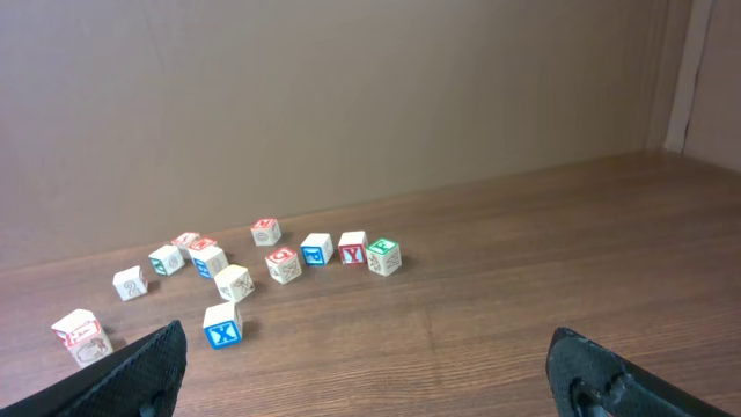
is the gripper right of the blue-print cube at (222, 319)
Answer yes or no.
Yes

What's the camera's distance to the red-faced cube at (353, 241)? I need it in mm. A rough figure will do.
463 mm

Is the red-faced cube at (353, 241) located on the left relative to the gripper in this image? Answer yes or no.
Yes

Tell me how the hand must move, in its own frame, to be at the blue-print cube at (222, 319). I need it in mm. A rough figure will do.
143 mm left, 181 mm down, 216 mm forward

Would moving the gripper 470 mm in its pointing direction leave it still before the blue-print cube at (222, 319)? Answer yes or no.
No

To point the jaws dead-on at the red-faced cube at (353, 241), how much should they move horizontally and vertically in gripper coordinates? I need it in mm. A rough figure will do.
19 mm left, 159 mm down

